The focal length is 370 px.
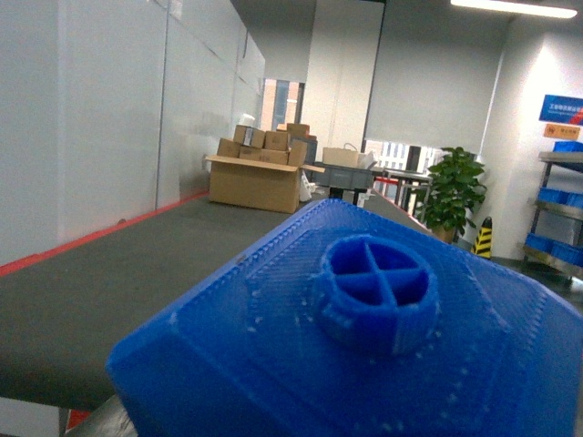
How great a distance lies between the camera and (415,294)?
7.5cm

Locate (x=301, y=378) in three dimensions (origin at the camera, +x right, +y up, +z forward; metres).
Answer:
(0.000, -0.025, 0.061)

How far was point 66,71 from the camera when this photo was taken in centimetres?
96.8

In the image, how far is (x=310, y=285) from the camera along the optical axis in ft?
0.248

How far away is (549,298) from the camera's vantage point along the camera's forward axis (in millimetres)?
83

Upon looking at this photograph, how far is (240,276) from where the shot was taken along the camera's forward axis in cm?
7.9

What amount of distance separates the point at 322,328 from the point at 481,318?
1.28 inches

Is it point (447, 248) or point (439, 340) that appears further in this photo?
point (447, 248)

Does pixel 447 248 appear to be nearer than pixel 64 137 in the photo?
Yes

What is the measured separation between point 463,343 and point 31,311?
80.9 centimetres

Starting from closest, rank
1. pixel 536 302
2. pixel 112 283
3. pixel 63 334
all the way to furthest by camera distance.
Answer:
pixel 536 302 → pixel 63 334 → pixel 112 283

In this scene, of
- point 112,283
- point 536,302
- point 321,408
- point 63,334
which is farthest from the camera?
point 112,283

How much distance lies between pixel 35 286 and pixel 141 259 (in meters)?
0.270

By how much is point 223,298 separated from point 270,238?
2.3 cm

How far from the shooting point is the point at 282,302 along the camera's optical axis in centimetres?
7.3

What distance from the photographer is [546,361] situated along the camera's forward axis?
6.9cm

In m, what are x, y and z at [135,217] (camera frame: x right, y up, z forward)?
(-0.657, 0.036, 1.460)

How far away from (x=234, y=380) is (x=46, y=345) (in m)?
0.674

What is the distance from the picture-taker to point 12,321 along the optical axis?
0.633 m

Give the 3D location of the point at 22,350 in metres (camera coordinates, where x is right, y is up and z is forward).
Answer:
(-0.427, -0.192, 0.562)

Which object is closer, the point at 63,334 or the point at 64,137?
the point at 63,334

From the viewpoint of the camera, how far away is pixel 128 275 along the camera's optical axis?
34.77 inches

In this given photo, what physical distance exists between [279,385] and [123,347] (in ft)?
0.107
